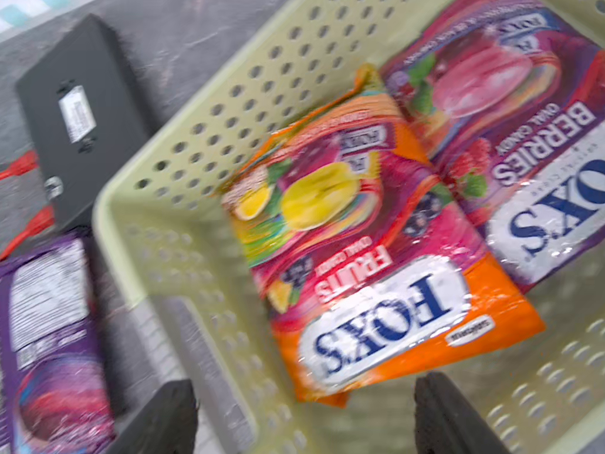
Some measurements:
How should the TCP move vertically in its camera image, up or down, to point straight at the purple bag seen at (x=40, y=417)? down
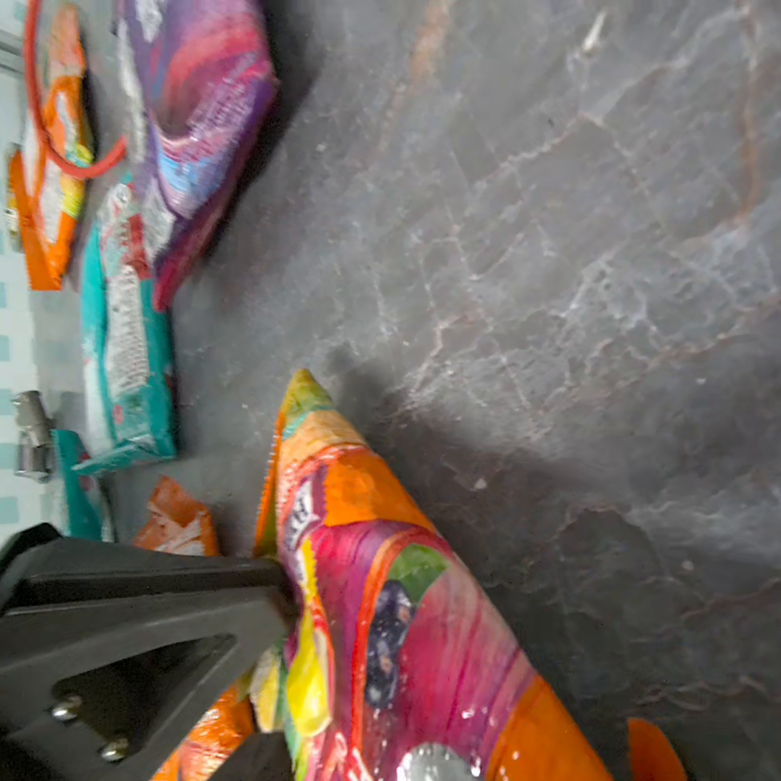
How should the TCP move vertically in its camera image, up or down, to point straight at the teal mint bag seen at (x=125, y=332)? up
